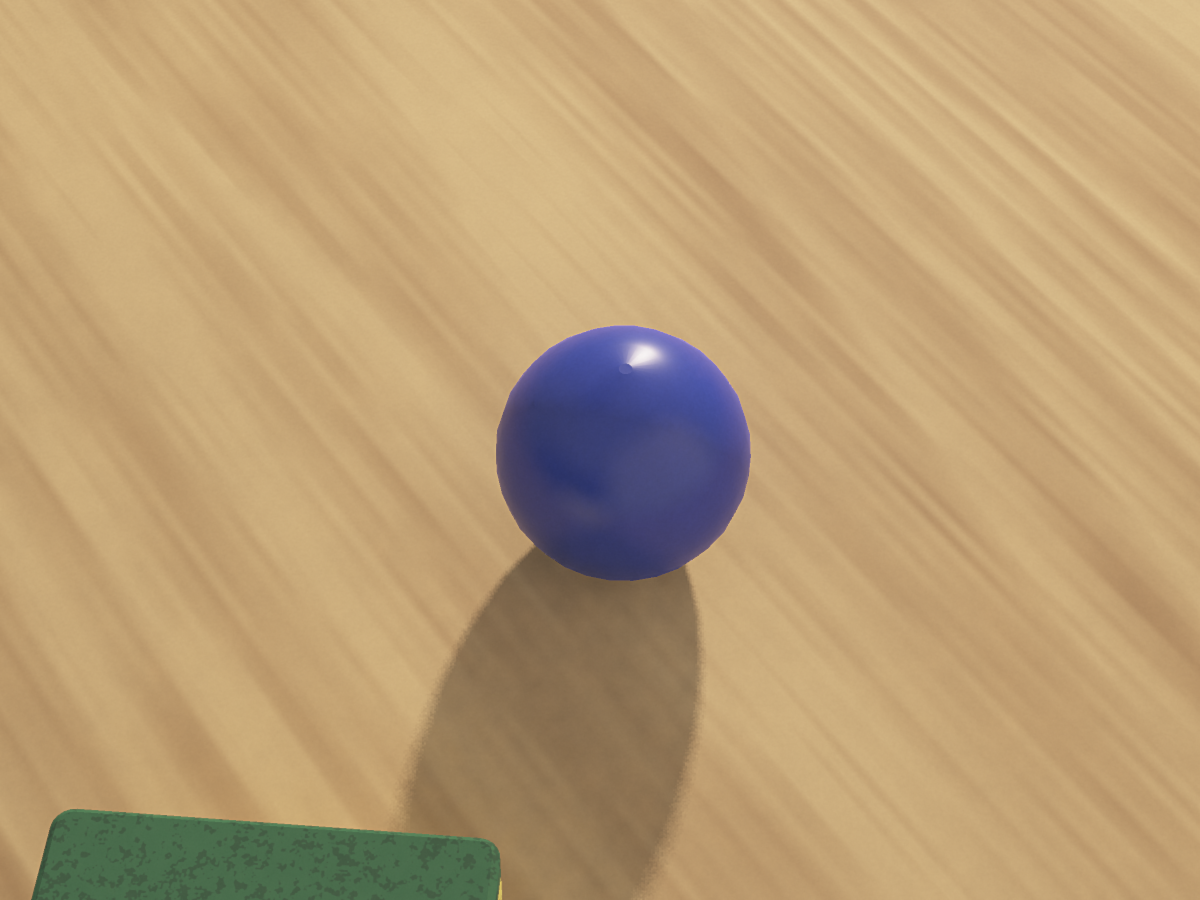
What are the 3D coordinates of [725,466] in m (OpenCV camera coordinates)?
(0.019, 0.002, 0.340)

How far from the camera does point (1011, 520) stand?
371mm

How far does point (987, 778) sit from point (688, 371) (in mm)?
76

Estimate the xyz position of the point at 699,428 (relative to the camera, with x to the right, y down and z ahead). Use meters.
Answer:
(0.015, -0.003, 0.337)

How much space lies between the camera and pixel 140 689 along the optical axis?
34.8 centimetres

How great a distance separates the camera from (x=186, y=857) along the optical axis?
290 millimetres

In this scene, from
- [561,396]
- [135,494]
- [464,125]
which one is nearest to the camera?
[561,396]

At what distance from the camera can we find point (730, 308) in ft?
1.311

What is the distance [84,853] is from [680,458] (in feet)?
0.339

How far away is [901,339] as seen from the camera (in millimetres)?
395

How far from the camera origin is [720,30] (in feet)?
1.465

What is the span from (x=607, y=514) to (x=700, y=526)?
0.015 metres

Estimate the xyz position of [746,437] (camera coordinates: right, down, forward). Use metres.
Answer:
(0.023, -0.002, 0.347)

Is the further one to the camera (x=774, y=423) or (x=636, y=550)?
(x=774, y=423)

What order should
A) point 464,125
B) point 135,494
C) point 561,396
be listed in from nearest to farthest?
point 561,396, point 135,494, point 464,125

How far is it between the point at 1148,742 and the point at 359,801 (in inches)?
4.72

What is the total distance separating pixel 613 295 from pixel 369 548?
0.069m

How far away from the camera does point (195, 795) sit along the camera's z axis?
0.336 m

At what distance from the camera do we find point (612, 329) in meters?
0.347

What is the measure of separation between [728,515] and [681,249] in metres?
0.078

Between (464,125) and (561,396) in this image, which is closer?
(561,396)

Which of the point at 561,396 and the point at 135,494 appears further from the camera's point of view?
the point at 135,494

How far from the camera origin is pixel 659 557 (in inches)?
13.47
